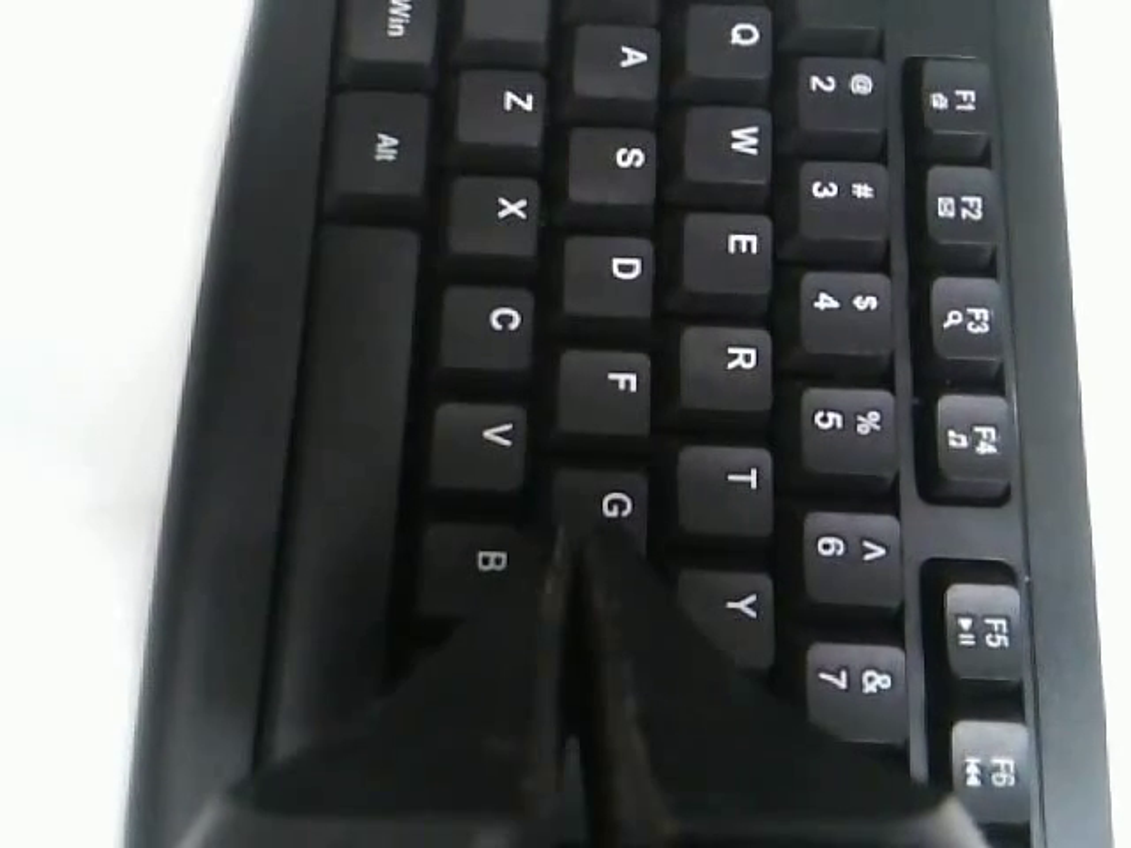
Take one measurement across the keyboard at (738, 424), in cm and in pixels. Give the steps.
Physical size: about 14.4 cm
Edge pixels: (181, 424), (1078, 424)
Size in the image = 1078 - 181 = 897 px
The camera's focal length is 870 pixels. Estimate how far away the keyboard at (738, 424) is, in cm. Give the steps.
Distance = focal length * physical size / size in the image = 870 * 14.4 / 897 = 14.0 cm
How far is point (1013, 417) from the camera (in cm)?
13.7
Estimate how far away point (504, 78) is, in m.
0.147
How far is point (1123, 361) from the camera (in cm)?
16.3
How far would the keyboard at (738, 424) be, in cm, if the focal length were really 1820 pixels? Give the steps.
Distance = focal length * physical size / size in the image = 1820 * 14.4 / 897 = 29.2 cm
